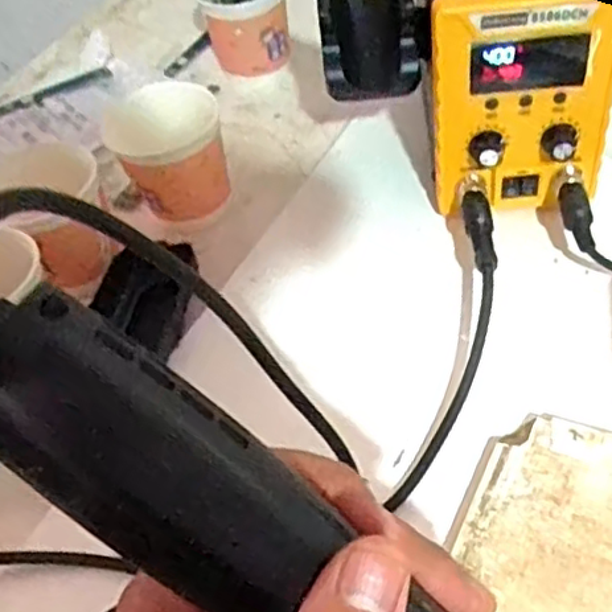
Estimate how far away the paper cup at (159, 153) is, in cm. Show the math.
Edges: (169, 80), (170, 223)
Real size ≈ 9.0 cm
Size in the image = √((170 − 169)² + (223 − 80)²) = 143 px
Focal length ≈ 760 px
Distance = focal length × real size / size in the image = 760 × 9.0 / 143 = 47.8 cm
